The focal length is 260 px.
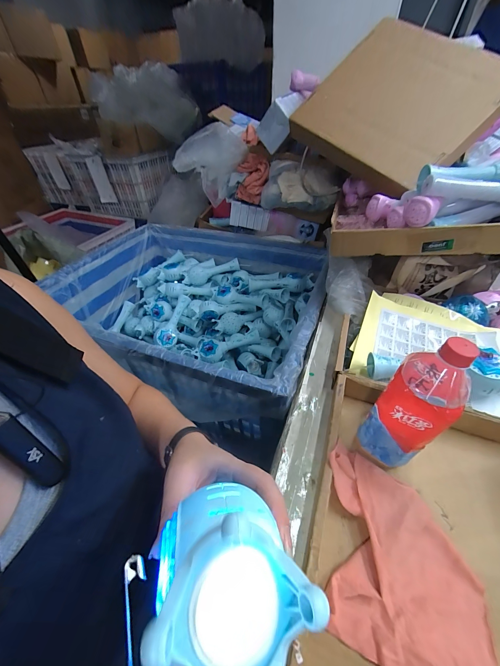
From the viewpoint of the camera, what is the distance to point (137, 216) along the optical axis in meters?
1.92

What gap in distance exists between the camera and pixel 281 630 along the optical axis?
0.333 feet

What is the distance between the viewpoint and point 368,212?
570 millimetres

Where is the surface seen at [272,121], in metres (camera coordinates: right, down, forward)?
(0.066, -0.625, 0.755)

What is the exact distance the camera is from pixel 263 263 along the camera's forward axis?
0.98 meters

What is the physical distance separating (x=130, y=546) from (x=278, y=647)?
0.583 feet

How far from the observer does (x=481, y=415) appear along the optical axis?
0.39m

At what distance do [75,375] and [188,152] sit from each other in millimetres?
882

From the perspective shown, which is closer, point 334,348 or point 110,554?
point 110,554

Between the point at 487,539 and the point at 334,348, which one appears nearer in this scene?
the point at 487,539

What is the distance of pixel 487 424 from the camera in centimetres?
39.3

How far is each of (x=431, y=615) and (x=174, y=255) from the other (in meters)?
1.12

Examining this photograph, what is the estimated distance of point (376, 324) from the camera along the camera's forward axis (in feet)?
1.73

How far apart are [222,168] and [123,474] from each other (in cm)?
95.6

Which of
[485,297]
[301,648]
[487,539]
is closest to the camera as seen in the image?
[301,648]

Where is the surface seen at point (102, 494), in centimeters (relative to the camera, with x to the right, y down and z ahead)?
(-12.7, 13.9, 22.1)

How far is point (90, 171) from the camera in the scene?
1816 mm

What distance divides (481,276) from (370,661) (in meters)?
0.71

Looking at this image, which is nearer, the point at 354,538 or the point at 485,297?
the point at 354,538

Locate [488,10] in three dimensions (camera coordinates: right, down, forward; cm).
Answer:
(109.1, -147.8, 117.1)

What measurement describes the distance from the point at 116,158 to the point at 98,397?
203.3cm

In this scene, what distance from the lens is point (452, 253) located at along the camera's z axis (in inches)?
20.02

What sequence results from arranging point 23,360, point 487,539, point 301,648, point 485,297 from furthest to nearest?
point 485,297 → point 487,539 → point 301,648 → point 23,360
